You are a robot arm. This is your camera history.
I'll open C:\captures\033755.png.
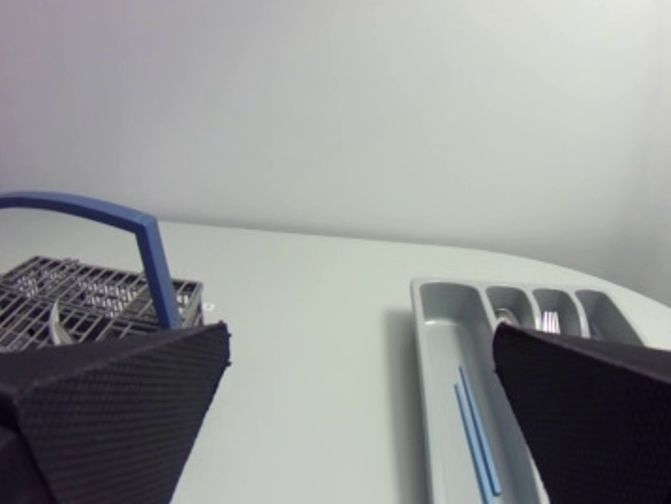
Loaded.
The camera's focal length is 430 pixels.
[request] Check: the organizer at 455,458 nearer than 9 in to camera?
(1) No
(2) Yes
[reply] (1)
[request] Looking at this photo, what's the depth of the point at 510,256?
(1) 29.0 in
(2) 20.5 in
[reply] (1)
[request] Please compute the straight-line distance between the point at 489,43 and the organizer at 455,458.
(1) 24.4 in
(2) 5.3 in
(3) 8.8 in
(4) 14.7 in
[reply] (1)
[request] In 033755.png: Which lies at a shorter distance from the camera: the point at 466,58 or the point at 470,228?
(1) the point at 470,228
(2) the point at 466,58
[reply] (2)
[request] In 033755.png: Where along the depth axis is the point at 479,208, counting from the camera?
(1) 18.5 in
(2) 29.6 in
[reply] (2)
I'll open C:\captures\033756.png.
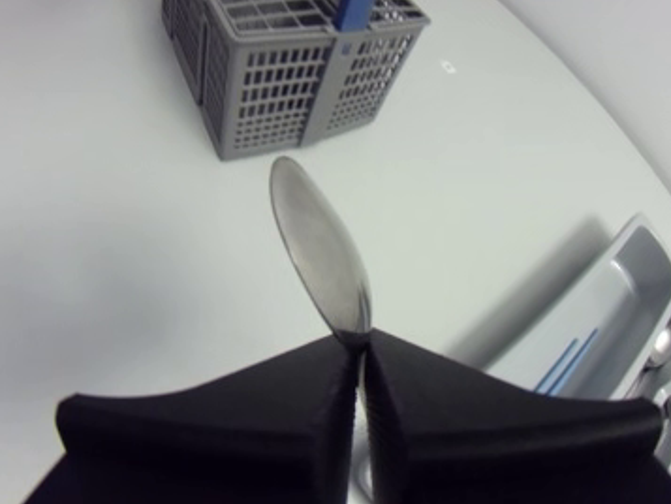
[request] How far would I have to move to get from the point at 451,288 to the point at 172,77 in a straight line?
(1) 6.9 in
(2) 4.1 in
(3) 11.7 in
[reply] (3)
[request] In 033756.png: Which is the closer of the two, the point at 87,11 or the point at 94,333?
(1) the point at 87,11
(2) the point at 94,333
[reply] (2)
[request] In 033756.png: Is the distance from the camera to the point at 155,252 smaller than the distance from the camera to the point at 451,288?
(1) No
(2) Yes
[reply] (2)
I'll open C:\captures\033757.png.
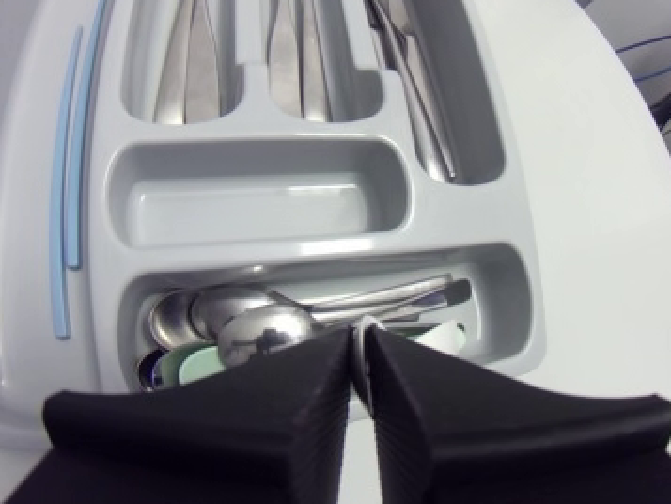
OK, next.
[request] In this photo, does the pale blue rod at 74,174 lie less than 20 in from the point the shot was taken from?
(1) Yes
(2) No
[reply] (1)
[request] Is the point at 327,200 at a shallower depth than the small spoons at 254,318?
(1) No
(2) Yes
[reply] (1)
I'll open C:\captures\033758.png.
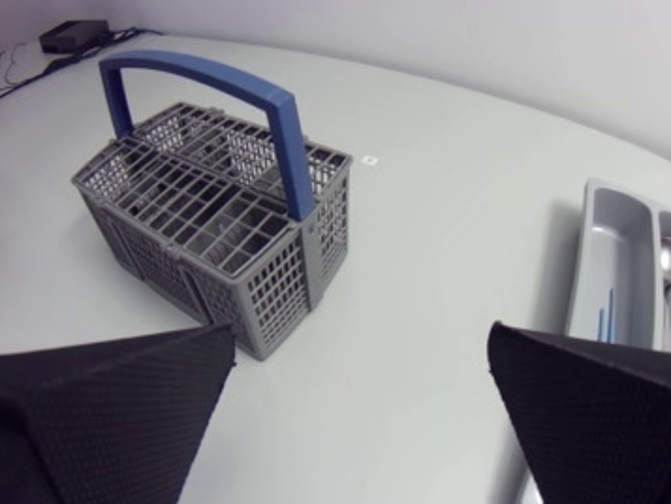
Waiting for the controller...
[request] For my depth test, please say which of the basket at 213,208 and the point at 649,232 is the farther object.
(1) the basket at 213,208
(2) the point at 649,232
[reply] (2)
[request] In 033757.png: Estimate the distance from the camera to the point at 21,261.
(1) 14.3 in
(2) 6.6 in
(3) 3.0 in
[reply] (2)
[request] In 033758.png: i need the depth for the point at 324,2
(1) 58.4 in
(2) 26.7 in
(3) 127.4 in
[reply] (2)
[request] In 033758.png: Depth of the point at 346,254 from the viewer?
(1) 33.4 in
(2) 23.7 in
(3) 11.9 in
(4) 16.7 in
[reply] (4)
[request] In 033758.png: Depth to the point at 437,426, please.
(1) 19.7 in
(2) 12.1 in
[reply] (2)
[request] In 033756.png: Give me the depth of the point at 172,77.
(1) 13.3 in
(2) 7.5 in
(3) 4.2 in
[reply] (1)
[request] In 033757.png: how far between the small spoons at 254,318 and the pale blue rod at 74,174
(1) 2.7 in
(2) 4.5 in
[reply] (2)
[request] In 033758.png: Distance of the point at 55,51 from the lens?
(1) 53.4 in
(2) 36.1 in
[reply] (2)
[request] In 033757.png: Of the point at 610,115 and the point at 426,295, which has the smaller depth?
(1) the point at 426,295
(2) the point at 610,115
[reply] (1)
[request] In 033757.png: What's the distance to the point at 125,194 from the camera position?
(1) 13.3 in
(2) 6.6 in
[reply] (2)
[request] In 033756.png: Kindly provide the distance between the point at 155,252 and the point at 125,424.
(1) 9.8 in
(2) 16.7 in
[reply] (1)
